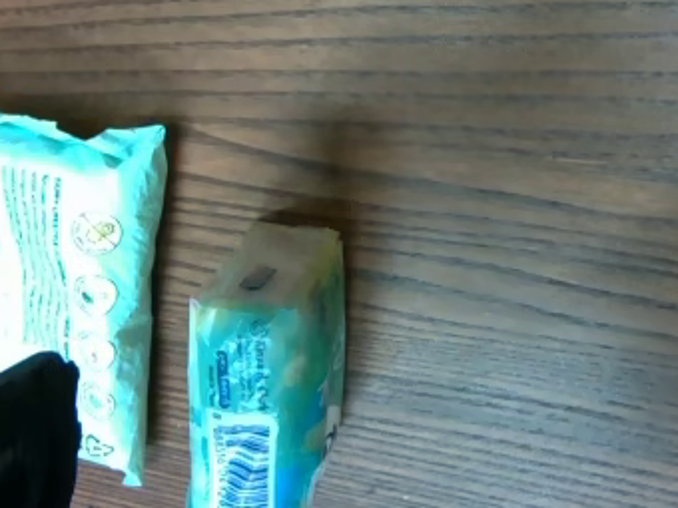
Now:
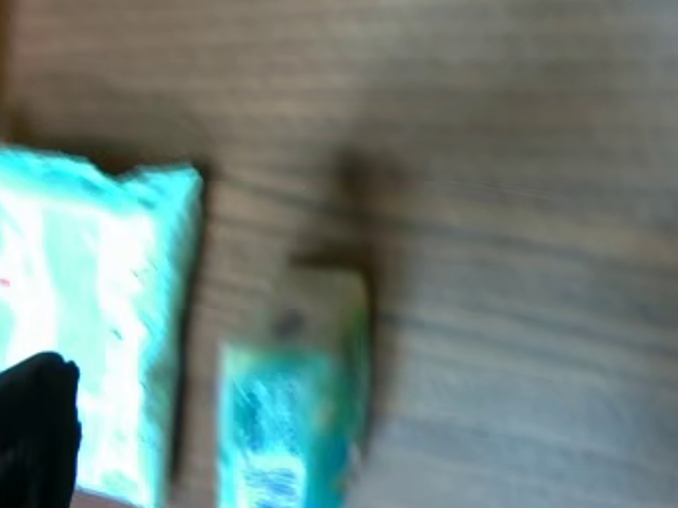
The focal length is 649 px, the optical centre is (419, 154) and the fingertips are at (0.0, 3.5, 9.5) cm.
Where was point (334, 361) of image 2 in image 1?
[306, 317]
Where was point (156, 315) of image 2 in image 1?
[125, 275]
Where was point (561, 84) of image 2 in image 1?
[538, 28]
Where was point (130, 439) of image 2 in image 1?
[104, 402]
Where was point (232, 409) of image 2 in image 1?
[202, 367]
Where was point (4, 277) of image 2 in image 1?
out of view
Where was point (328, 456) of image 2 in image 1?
[301, 413]
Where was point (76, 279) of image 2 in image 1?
[41, 240]
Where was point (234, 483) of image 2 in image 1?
[206, 442]
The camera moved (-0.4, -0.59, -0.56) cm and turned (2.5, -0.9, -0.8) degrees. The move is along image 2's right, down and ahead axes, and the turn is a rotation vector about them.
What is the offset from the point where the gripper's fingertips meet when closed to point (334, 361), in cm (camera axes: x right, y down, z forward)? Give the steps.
Match in image 1: (306, 317)
Lens distortion: small
Without the rotation = (306, 317) rotated by (-2.5, 0.9, 0.8) degrees = (313, 345)
Shift in x = 313 − 334 = -21 px
Pixels from centre = 313 − 419 = -106 px
Depth = (focal length × move right − pixels from centre × move ahead) / shift = (649 × (-0.4) − (-106) × (-0.56)) / (-21) = (-259.6 − 59.36) / (-21) = -318.96 / (-21) = 15.2 cm
Right of the camera = (x − centre x) × depth / focal length = (334 − 419) × 15.2 / 649 = -2.0 cm
Down from the camera = (y − centre y) × depth / focal length = (361 − 154) × 15.2 / 649 = 4.8 cm
From the fingertips = (right, down, depth) − fingertips = (-2.0, 4.8, 15.2) − (0.0, 3.5, 9.5) = (-2.0, 1.3, 5.7) cm
Is that point where the fingertips would close? no
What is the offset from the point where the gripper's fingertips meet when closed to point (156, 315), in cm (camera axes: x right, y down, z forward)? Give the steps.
Match in image 1: (125, 275)
Lens distortion: small
Without the rotation = (125, 275) rotated by (-2.5, 0.9, 0.8) degrees = (133, 300)
Shift in x = 133 − 156 = -23 px
Pixels from centre = 133 − 419 = -286 px
Depth = (focal length × move right − pixels from centre × move ahead) / shift = (649 × (-0.4) − (-286) × (-0.56)) / (-23) = (-259.6 − 160.16) / (-23) = -419.76 / (-23) = 18.3 cm
Right of the camera = (x − centre x) × depth / focal length = (156 − 419) × 18.3 / 649 = -7.4 cm
Down from the camera = (y − centre y) × depth / focal length = (315 − 154) × 18.3 / 649 = 4.5 cm
From the fingertips = (right, down, depth) − fingertips = (-7.4, 4.5, 18.3) − (0.0, 3.5, 9.5) = (-7.4, 1.0, 8.8) cm
Is that point where the fingertips would close? no
